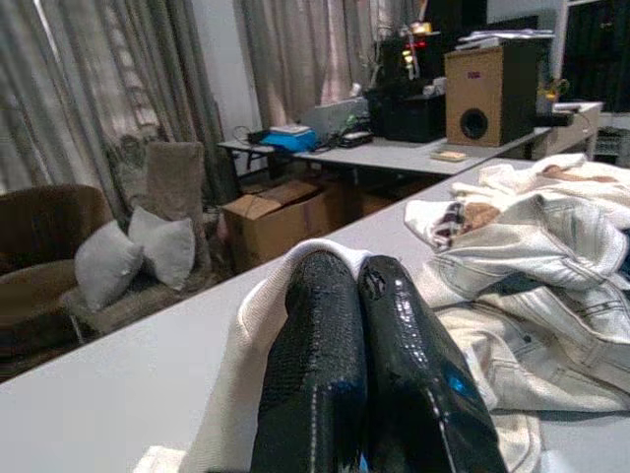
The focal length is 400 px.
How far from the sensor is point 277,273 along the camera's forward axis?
98mm

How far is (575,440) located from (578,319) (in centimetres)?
11.6

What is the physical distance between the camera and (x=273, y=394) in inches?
2.40

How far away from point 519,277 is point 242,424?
492 millimetres

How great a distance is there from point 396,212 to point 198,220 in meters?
0.729

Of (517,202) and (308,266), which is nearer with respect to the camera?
(308,266)

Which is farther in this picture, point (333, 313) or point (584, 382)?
point (584, 382)

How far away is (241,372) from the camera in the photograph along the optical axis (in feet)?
0.316

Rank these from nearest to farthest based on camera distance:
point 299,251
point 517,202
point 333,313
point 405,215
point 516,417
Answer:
point 333,313 → point 299,251 → point 516,417 → point 517,202 → point 405,215

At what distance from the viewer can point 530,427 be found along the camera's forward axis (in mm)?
397

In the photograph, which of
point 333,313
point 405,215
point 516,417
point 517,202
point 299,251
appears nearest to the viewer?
point 333,313

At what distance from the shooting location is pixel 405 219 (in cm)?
91.7

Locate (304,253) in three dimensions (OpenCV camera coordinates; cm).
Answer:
(-0.3, 0.3, 9.3)

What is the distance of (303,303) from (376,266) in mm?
21

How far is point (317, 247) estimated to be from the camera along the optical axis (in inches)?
3.68

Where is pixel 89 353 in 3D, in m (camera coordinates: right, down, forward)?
(-0.361, 0.176, 0.633)

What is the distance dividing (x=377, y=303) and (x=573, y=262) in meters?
0.496

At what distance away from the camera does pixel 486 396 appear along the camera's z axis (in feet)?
1.258

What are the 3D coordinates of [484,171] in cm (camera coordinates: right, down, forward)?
(42.4, -17.7, 100.8)

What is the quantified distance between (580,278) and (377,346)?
0.494 meters

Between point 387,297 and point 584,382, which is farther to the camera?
point 584,382

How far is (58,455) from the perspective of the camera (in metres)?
0.448

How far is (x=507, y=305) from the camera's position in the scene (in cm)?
48.2
